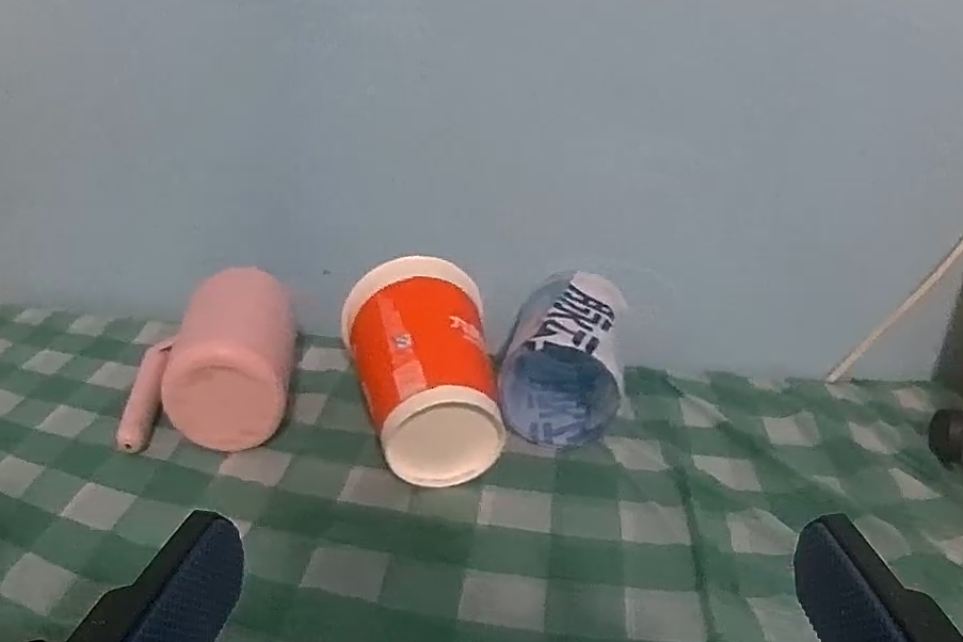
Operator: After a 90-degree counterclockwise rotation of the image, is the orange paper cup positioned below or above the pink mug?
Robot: above
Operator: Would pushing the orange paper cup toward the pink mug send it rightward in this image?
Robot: no
